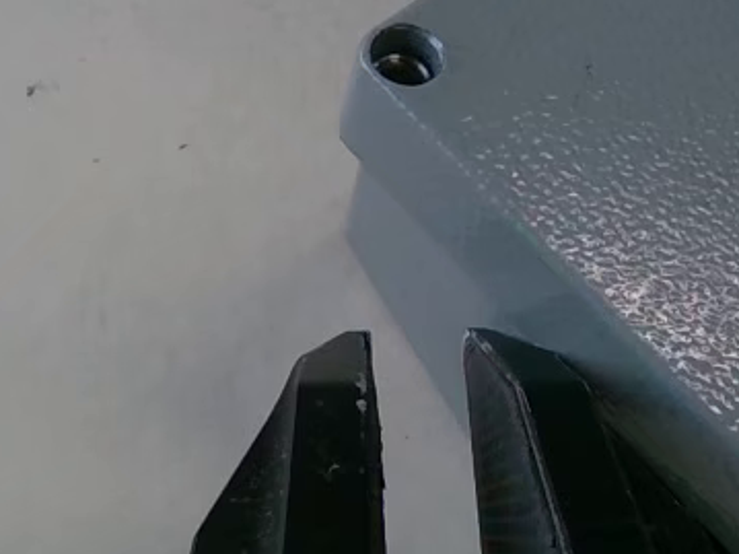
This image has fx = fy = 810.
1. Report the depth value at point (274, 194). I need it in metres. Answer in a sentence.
The z-distance from the camera to point (274, 194) is 0.130m.
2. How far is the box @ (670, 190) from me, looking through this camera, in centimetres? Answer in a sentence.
From the viewpoint of this photo, the box @ (670, 190) is 8.5cm away.
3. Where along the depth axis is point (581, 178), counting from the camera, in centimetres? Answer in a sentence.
The distance from the camera to point (581, 178) is 8.5cm.
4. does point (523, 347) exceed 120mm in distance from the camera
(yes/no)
No
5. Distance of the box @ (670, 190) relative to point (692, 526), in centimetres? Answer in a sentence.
Point (692, 526) and the box @ (670, 190) are 3.5cm apart.
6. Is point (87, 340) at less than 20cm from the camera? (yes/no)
Yes
